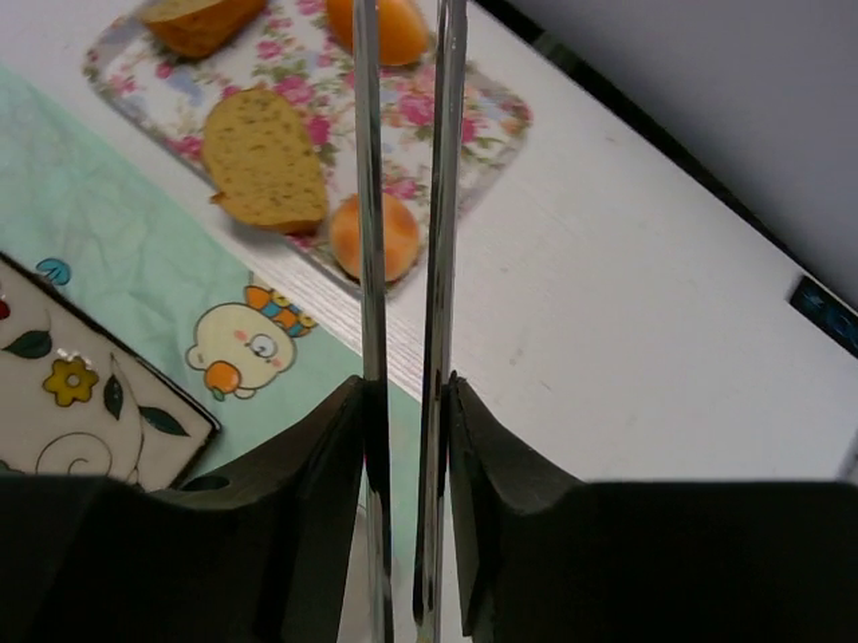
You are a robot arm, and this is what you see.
Would cropping away the right half of the photo leave the bread at column 263, row 166 in it?
yes
To drag the bread at column 263, row 166 away from the centre of the photo, which way should it be pulled, left or right?
left
